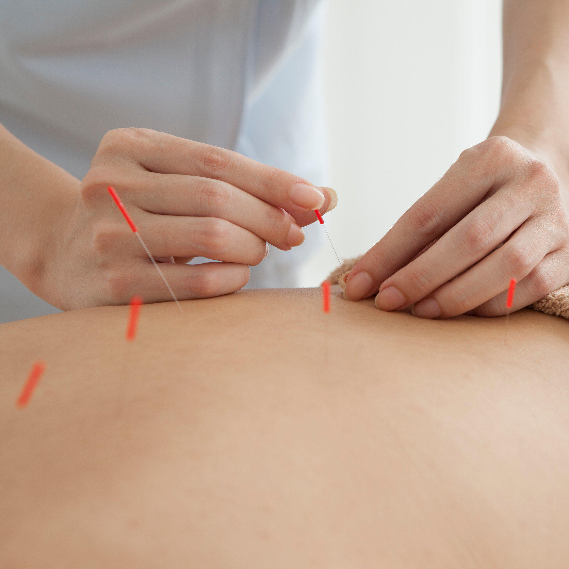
Input: Kindly provide the distance between the spot at (79,399) and the acupuncture needle at (141,241). (Unit: centimetres)
Output: 7.7 cm
Input: From this vantage point, how far off is the acupuncture needle at (141,241) in centimetres?
Output: 25.6 cm
Input: Distance from the spot at (171,437) to the spot at (155,158) in centimetres?
Output: 12.1 cm
Input: What's nearer the camera in this picture, the spot at (155,158) or the spot at (171,437)?
Output: The spot at (171,437)
Input: So which is further, the spot at (109,280) or the spot at (79,399)?
Output: The spot at (109,280)
